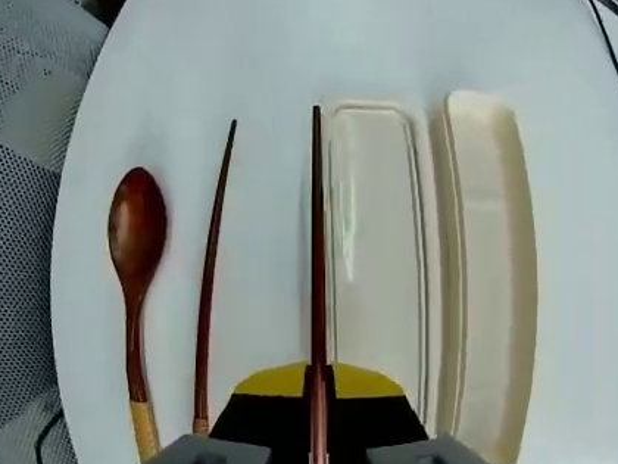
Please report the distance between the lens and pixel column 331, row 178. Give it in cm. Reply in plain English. Pixel column 331, row 178 appears at a camera distance of 16.8 centimeters.
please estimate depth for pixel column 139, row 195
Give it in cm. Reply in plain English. In this image, the depth of pixel column 139, row 195 is roughly 15.0 centimeters.
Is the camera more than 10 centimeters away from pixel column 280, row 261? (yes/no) Yes.
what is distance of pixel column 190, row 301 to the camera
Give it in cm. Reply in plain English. The estimated depth of pixel column 190, row 301 from the camera is 15.7 centimeters.
